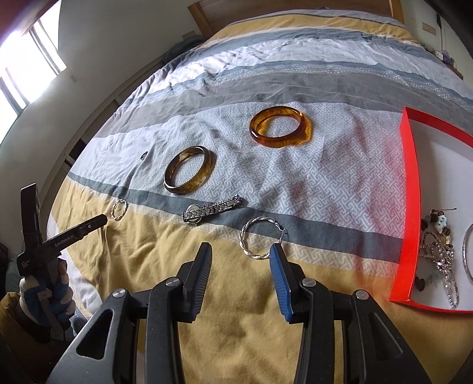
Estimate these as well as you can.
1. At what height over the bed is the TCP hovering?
about 2.9 centimetres
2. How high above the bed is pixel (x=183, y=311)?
about 8.7 centimetres
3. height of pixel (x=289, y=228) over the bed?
about 0.0 centimetres
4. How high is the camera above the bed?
about 15.2 centimetres
